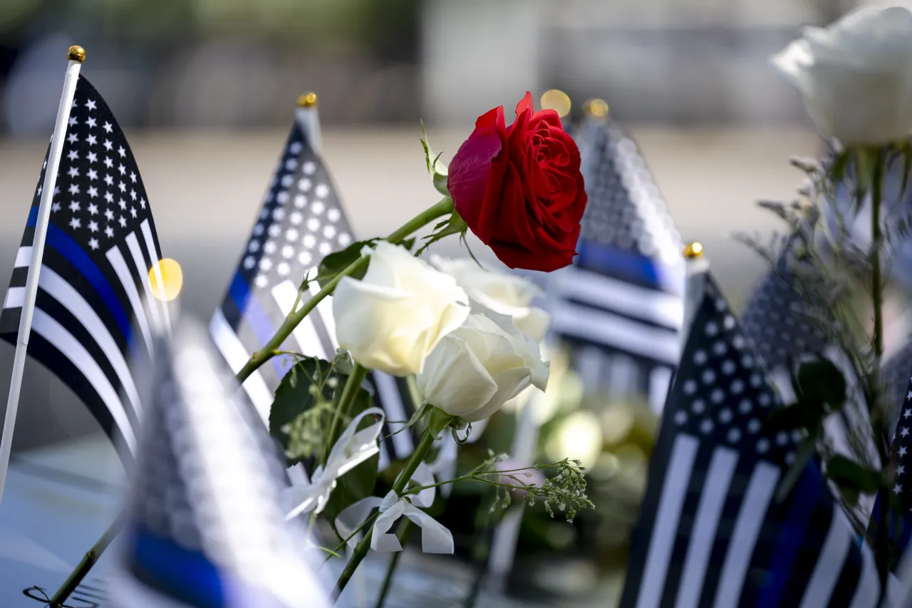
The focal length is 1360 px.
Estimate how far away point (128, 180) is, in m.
0.618
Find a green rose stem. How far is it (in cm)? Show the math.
Location: (876, 369)
Endpoints: (876, 153), (883, 595)
Apparent span = sqrt((883 - 876)**2 + (595 - 153)**2) = 442 px
True span ~ 22.1 cm
Distance from the camera = focal length * true span / apparent span = 1360 * 22.1 / 442 = 68.0 cm
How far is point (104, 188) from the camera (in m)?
0.604
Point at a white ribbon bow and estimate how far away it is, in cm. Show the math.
Location: (396, 511)
Endpoints: (335, 520), (444, 526)
Apparent span = sqrt((444 - 335)**2 + (526 - 520)**2) = 109 px
True span ~ 4.3 cm
Distance from the camera = focal length * true span / apparent span = 1360 * 4.3 / 109 = 53.7 cm
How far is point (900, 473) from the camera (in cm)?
62.7
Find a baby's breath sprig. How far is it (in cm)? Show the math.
Location: (531, 487)
Endpoints: (409, 490), (586, 493)
Apparent span = sqrt((586 - 409)**2 + (493 - 490)**2) = 177 px
True span ~ 7.4 cm
Distance from the camera = focal length * true span / apparent span = 1360 * 7.4 / 177 = 56.9 cm
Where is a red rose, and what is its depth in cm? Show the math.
Location: (521, 187)
Endpoints: (500, 107), (543, 269)
Apparent span = sqrt((543 - 500)**2 + (269 - 107)**2) = 168 px
True span ~ 6.7 cm
Distance from the camera = focal length * true span / apparent span = 1360 * 6.7 / 168 = 54.2 cm
